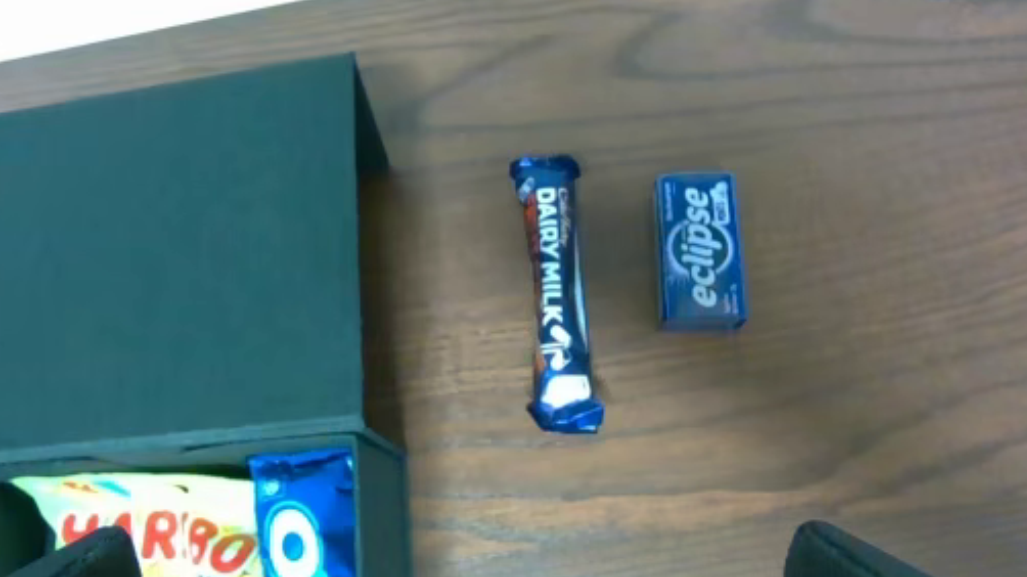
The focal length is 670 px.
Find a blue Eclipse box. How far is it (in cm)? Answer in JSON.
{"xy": [700, 267], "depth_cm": 31.8}
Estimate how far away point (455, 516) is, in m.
0.324
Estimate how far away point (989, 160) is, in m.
0.336
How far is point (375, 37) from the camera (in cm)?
41.3
